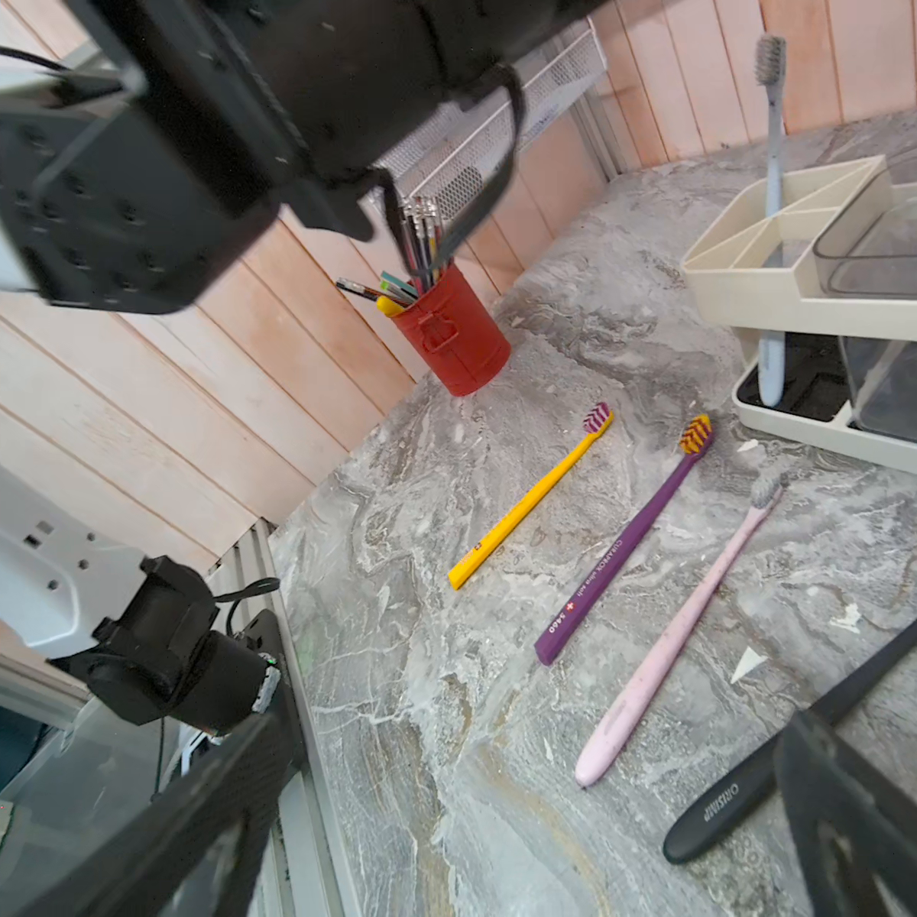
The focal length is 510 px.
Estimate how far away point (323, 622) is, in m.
0.473
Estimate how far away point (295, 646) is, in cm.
47.3
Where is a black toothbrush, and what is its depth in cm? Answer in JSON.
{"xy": [733, 797], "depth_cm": 21.1}
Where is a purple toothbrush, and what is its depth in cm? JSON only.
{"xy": [698, 434], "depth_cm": 34.2}
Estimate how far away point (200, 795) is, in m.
0.074
